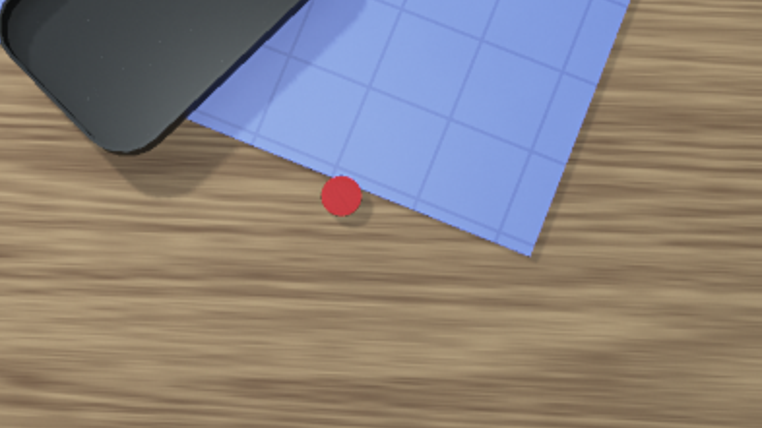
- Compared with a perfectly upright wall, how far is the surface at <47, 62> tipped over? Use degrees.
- about 90 degrees
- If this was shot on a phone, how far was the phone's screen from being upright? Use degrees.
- about 84 degrees
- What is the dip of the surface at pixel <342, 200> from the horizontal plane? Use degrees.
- about 0 degrees
